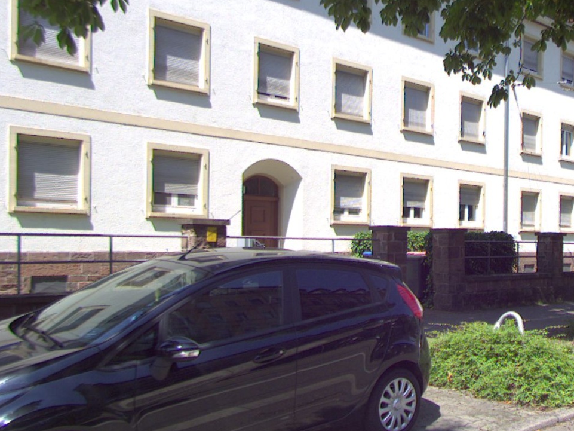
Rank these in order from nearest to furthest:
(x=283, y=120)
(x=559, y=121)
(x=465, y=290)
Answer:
(x=465, y=290) < (x=283, y=120) < (x=559, y=121)

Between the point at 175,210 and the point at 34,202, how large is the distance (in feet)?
9.90

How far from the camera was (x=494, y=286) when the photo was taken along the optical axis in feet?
39.6

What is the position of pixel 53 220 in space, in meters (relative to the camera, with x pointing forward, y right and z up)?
(13.51, -4.85, -0.12)

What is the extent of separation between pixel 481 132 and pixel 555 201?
519 cm

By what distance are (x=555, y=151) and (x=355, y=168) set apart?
10697mm

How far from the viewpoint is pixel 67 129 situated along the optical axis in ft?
45.0

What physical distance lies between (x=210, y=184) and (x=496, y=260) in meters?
7.24

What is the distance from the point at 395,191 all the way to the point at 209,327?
1438cm

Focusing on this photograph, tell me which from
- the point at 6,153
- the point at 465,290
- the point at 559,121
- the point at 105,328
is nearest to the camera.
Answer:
the point at 105,328

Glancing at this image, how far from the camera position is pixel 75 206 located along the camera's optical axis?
13896 mm

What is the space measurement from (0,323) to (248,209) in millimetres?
12559

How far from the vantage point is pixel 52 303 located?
15.1 feet

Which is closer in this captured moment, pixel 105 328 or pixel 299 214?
pixel 105 328

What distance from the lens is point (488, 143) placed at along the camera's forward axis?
69.2 feet

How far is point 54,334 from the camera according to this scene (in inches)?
148

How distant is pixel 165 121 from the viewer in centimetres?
1483

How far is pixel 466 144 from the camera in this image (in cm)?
2048

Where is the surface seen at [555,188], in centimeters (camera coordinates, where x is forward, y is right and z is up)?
(2335, 1115, 114)

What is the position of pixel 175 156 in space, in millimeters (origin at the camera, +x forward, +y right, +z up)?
(15089, -2619, 1352)

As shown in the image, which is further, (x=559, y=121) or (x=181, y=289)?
(x=559, y=121)

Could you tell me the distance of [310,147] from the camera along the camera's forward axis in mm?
16977
